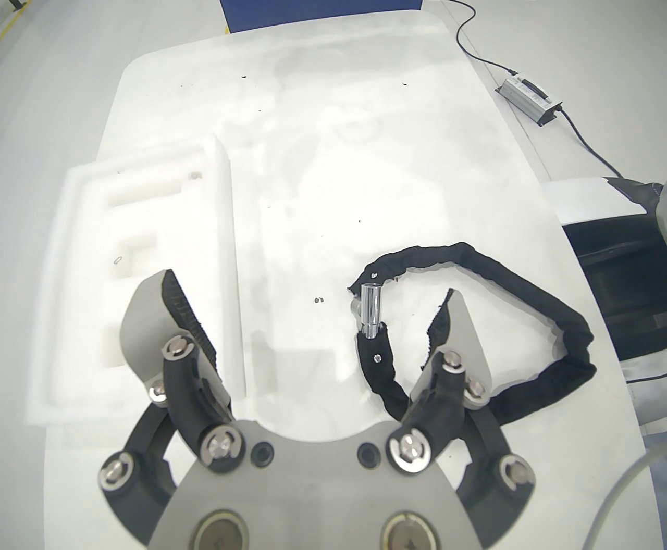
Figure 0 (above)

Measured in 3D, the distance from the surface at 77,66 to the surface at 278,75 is 222 centimeters.
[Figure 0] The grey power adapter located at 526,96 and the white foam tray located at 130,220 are 160 centimeters apart.
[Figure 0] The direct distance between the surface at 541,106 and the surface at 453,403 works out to 158 centimeters.
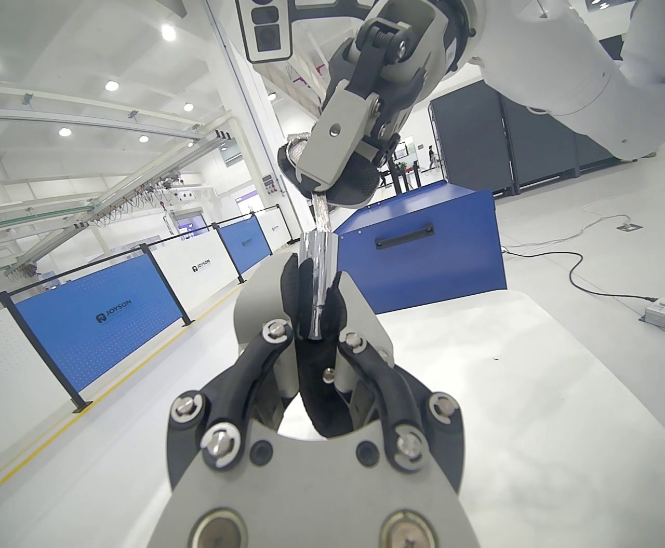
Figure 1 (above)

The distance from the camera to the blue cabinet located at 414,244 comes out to 61 centimeters.
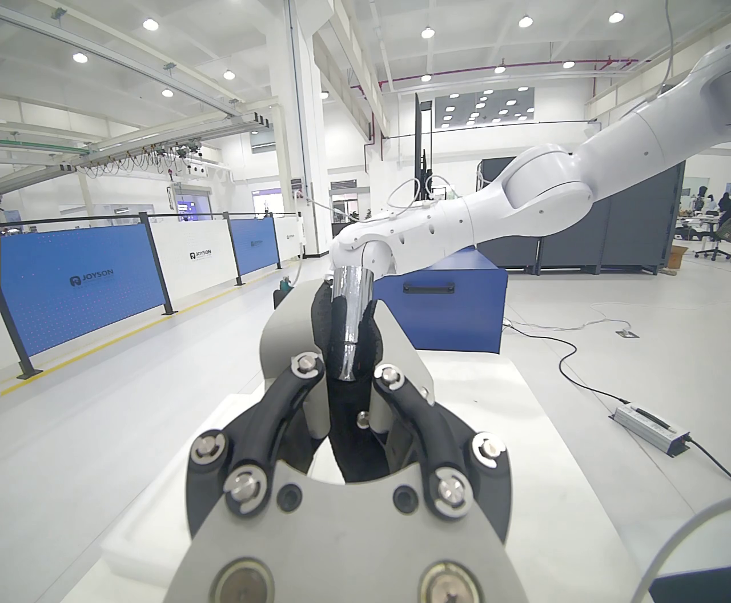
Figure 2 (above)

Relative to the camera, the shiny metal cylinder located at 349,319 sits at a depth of 12 centimeters.
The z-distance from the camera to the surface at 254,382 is 176 centimeters.
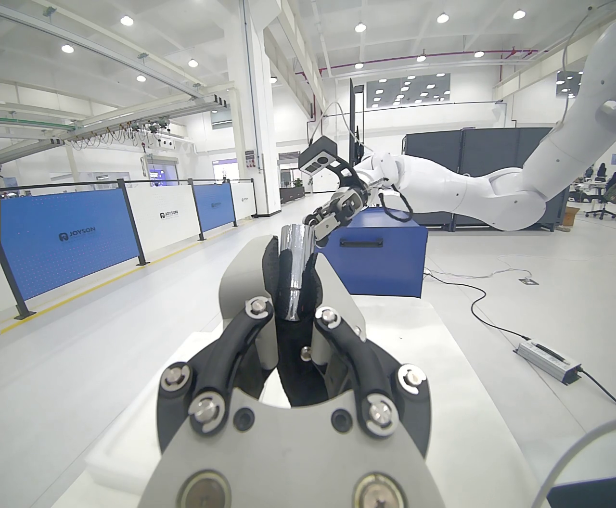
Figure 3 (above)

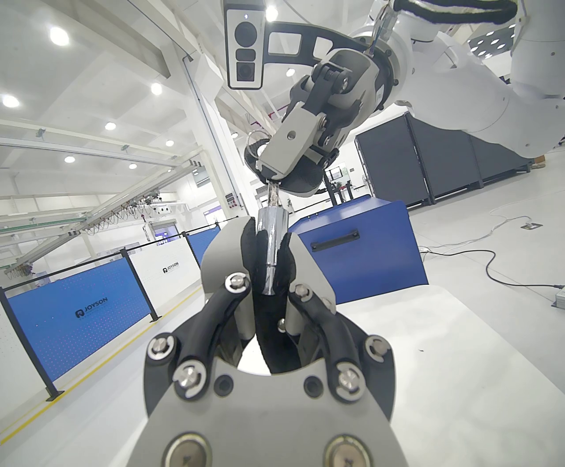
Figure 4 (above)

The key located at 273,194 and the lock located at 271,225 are 3 centimeters apart.
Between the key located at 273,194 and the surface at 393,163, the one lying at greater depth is the surface at 393,163.
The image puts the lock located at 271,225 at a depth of 12 centimeters.
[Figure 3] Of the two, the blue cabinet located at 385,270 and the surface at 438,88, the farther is the surface at 438,88.
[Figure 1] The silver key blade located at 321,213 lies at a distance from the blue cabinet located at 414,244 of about 53 centimeters.
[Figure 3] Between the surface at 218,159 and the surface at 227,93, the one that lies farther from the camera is the surface at 218,159.
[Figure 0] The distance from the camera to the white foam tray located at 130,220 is 28 centimeters.
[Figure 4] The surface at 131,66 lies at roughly 350 centimeters from the camera.
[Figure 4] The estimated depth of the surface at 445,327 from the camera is 36 centimeters.
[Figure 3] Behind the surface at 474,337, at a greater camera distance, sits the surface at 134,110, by 425 centimeters.
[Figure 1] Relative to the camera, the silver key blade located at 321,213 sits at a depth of 13 centimeters.
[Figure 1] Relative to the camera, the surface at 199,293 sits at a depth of 377 centimeters.
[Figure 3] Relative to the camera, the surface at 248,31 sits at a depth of 440 centimeters.
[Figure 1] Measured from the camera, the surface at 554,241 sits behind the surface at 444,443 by 183 centimeters.
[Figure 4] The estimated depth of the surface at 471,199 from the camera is 300 centimeters.
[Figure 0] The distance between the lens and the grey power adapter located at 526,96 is 105 centimeters.
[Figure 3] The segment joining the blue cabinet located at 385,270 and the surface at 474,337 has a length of 114 centimeters.
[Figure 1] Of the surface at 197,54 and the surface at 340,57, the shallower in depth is the surface at 340,57.
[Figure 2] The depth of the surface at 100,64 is 386 centimeters.
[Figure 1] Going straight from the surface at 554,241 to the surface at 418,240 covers 211 centimeters.
